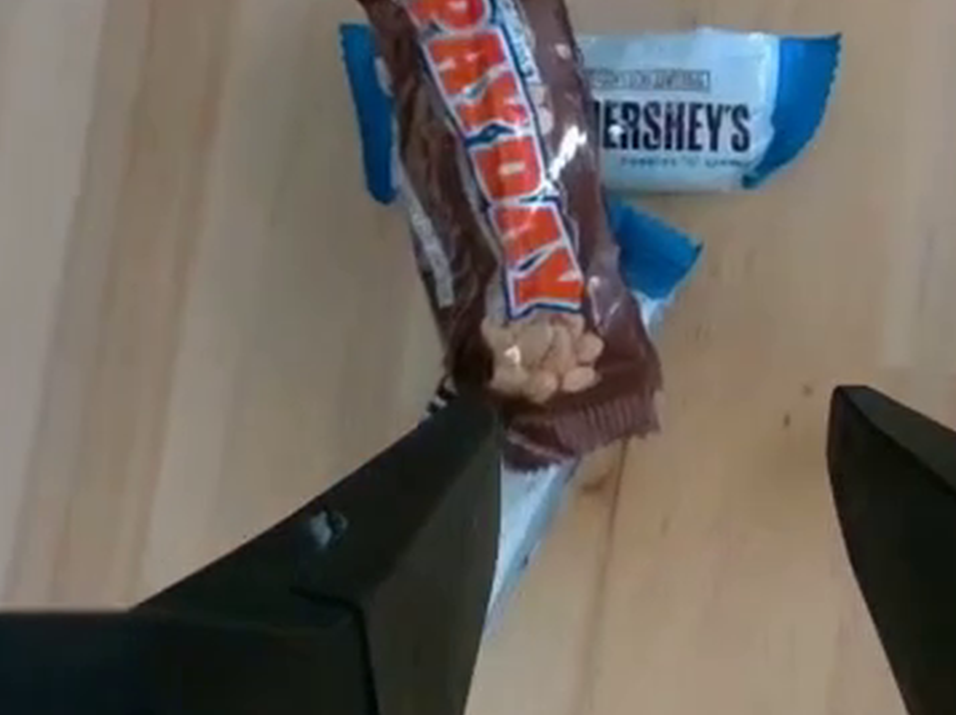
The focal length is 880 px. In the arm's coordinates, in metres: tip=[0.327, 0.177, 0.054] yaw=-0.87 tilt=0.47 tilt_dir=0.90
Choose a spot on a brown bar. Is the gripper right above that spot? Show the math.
Brown bar: pixel (518, 186)
Where the gripper would land: (693, 418)
Offset right in the image ≈ -0.027 m
Offset up in the image ≈ 0.037 m
Image right, in the arm's axes = (cos(yaw), sin(yaw)) = (cos(-0.87), sin(-0.87)) = (0.645, -0.764)
Image up, in the arm's axes = (-sin(yaw), cos(yaw)) = (0.764, 0.645)
Move = offset right * image right + offset up * image up = -0.027 * (0.645, -0.764) + 0.037 * (0.764, 0.645) = (0.011, 0.044) m
Target = tip + move = (0.327, 0.177) + (0.011, 0.044) = (0.338, 0.221) m
Length of the move = sqrt(0.011^2 + 0.044^2) = 0.045 m
Lined up (within 0.02 m)? 0.045 >= 0.02, so no
